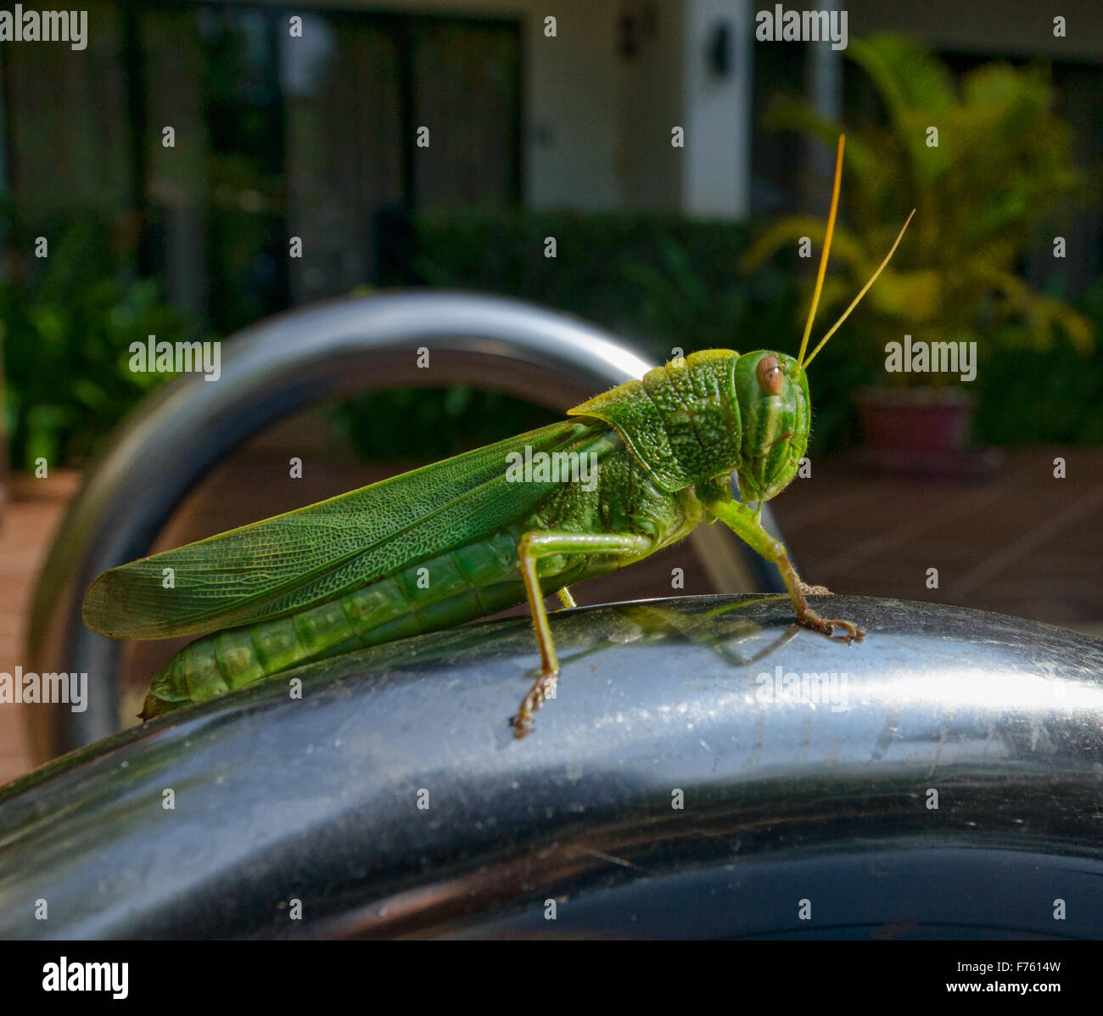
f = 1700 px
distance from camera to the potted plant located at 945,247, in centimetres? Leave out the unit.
424.1
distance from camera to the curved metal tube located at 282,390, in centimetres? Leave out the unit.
74.3
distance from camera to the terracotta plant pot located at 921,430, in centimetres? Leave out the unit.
421.3
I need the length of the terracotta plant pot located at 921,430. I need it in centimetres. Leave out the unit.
36.1
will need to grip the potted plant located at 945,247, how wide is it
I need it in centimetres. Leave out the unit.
71.4
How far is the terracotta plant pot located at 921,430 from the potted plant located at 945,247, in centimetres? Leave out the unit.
46.3
